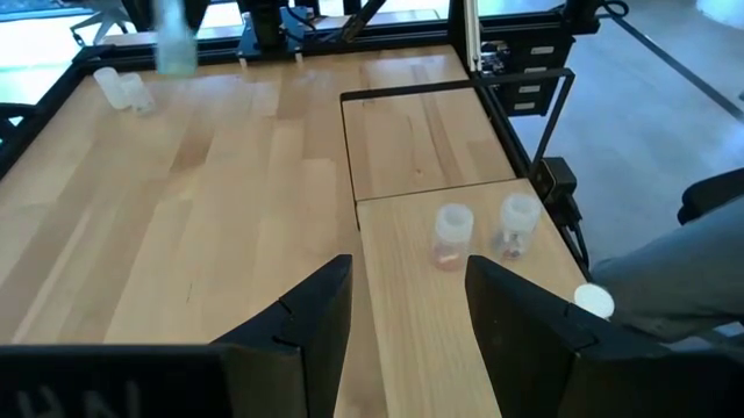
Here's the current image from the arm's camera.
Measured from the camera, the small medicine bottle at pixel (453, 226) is 32 centimetres away.
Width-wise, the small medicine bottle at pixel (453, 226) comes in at 3 centimetres.
